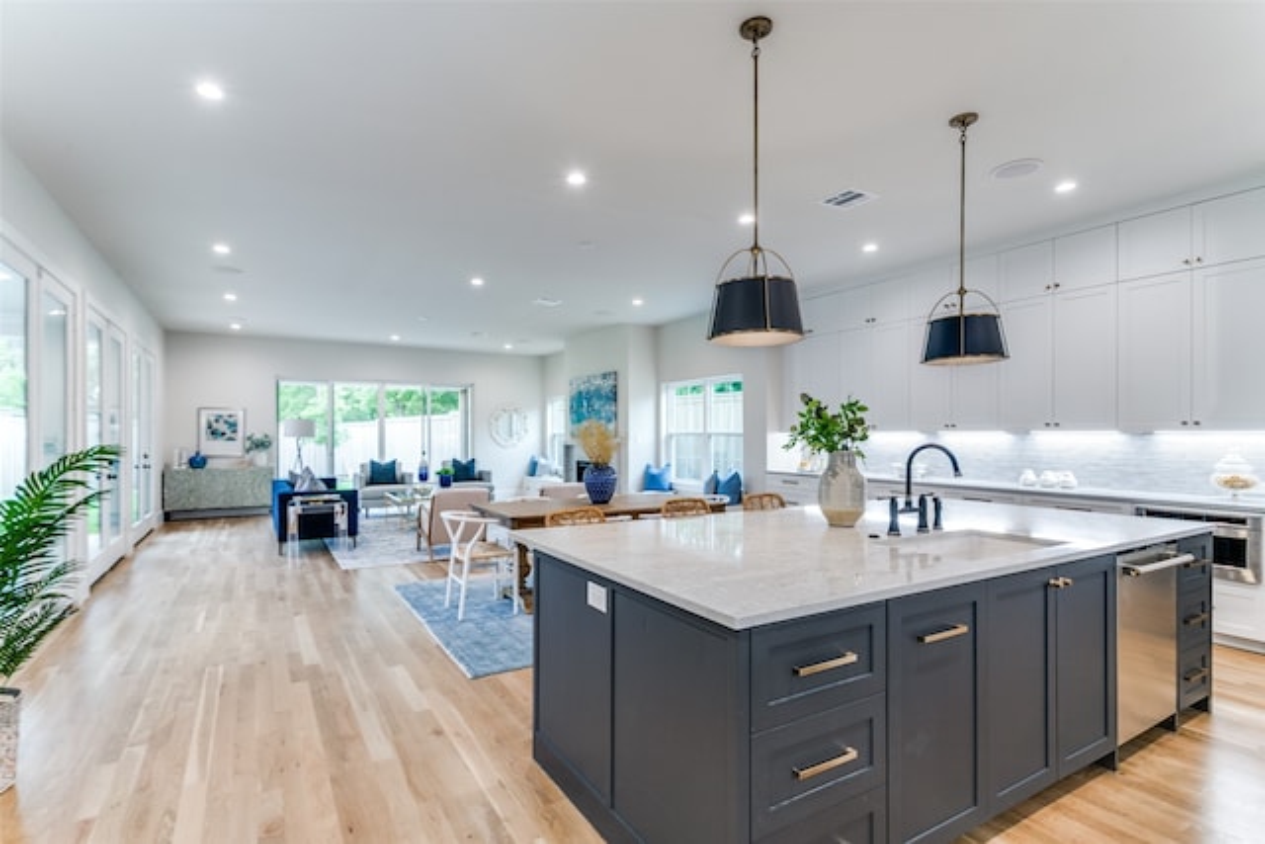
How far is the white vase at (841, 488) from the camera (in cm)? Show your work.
Edges: (842, 450), (841, 528)
Actual size ≈ 34.4 cm
Size in pixels = √((842 − 841)² + (528 − 450)²) = 78 px
Focal length ≈ 630 px
Distance from the camera = focal length × actual size / size in pixels = 630 × 34.4 / 78 = 277.8 cm
